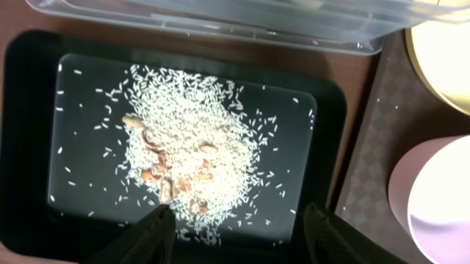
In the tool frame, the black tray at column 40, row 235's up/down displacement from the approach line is 11.0 cm down.
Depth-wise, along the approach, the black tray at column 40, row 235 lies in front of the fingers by 8.3 cm.
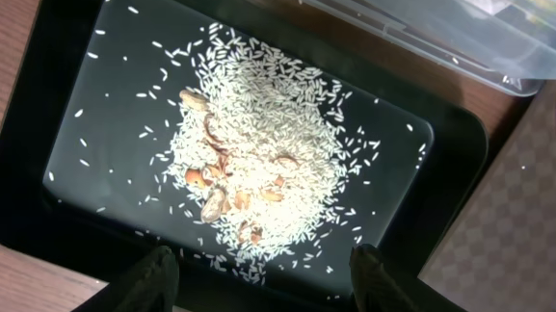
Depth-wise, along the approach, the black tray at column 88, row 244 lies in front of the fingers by 9.3 cm.
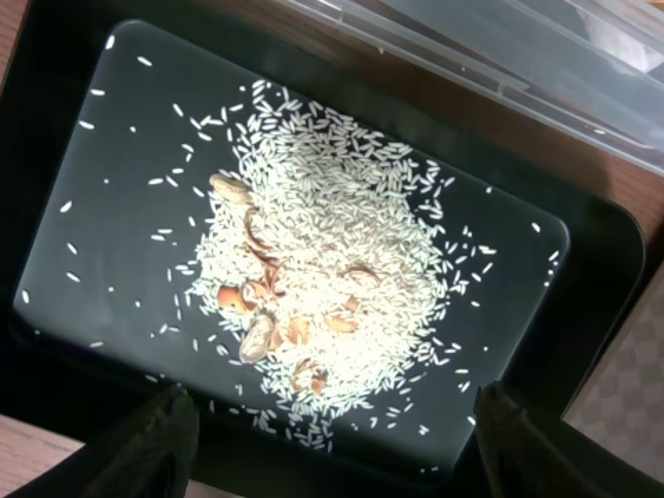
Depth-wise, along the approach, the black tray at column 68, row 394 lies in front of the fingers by 8.8 cm.
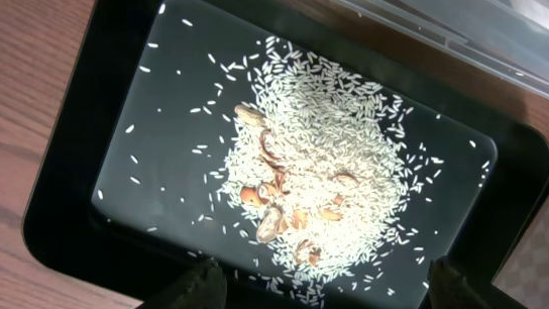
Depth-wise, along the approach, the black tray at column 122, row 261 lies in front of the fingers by 9.0 cm.
